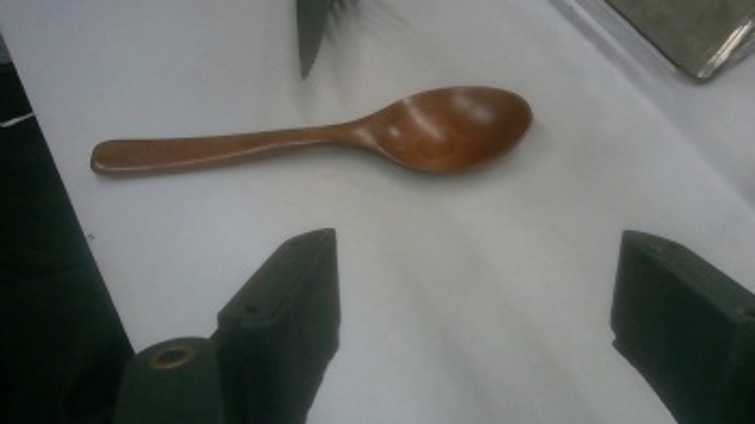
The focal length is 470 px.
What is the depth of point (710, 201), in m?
0.202
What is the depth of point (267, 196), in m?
0.196
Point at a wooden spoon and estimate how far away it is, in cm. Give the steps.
Pixel: (448, 128)
Opposite edges: (93, 169), (530, 121)
Size in the image = √((530 - 93)² + (169 - 121)²) = 440 px
Actual size ≈ 18.1 cm
Distance from the camera = focal length · actual size / size in the image = 470 · 18.1 / 440 = 19.3 cm
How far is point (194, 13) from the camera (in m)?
0.232
